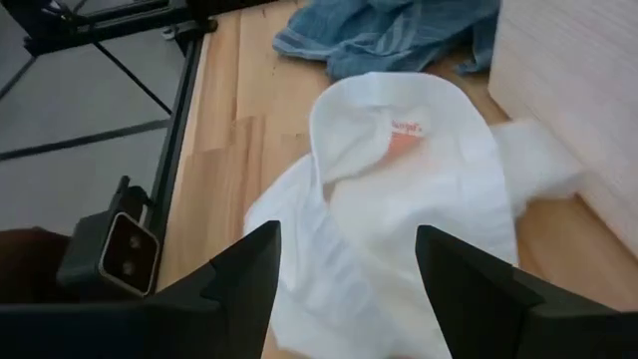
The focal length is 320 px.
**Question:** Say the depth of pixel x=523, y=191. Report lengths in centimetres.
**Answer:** 17.7 centimeters or so.

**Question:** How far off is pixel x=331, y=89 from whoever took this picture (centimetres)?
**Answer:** It's roughly 21.8 centimeters from the lens.

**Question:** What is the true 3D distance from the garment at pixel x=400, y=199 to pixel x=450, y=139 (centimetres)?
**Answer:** It's about 6.6 centimeters.

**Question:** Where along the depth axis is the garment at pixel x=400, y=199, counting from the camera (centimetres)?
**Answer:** 17.5 centimeters.

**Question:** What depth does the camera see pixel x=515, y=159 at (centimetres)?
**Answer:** The depth is 19.1 centimeters.

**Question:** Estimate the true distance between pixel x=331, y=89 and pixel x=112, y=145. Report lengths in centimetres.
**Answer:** About 176.8 centimeters.

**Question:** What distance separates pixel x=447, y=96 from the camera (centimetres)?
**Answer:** Maybe 21.1 centimeters.

